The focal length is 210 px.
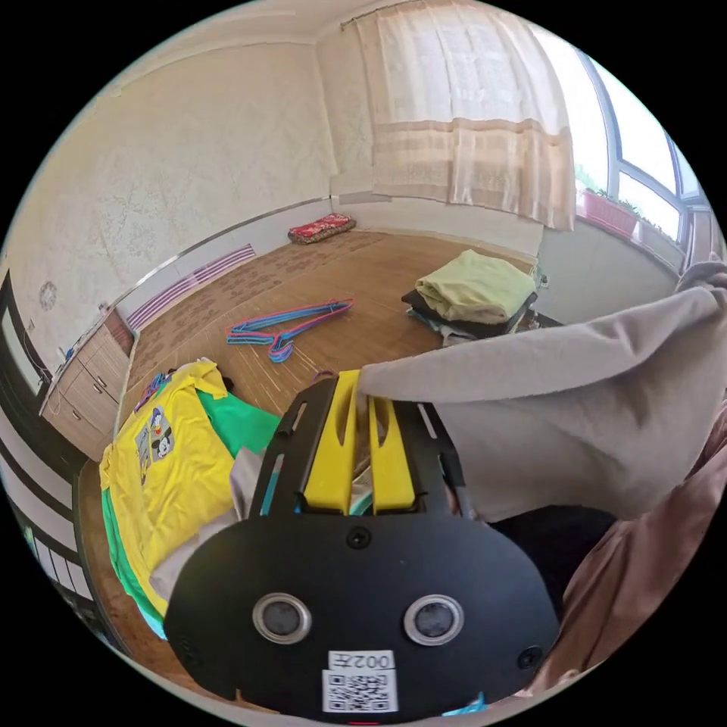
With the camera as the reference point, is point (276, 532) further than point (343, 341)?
No

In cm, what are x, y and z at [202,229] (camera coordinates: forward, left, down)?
(120.8, 134.3, -113.8)

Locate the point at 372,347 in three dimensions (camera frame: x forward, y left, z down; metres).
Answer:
(0.584, -0.017, -0.059)

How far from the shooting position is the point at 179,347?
0.800m

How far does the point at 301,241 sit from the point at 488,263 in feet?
5.347

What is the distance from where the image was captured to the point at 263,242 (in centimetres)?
163.5

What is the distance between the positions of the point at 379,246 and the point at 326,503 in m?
1.474

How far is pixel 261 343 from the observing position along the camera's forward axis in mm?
673

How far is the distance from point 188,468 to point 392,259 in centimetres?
121.8

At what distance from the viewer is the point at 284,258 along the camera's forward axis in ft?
4.698

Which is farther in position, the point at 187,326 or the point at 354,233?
the point at 354,233

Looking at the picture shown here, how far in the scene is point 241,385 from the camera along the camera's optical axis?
54.7 centimetres

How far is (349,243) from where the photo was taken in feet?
4.664

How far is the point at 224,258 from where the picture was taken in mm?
1452

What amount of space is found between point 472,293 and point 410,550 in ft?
1.692

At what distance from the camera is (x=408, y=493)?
0.062m

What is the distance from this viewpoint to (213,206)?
116.0 centimetres

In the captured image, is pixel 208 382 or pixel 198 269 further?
pixel 198 269

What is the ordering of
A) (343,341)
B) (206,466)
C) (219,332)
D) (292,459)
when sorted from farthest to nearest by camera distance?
(219,332), (343,341), (206,466), (292,459)

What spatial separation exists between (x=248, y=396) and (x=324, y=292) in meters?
0.560

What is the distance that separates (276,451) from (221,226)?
2.107 m

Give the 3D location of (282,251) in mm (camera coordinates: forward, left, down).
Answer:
(1611, 727, -1018)

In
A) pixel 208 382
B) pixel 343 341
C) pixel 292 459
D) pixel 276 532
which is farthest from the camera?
pixel 343 341
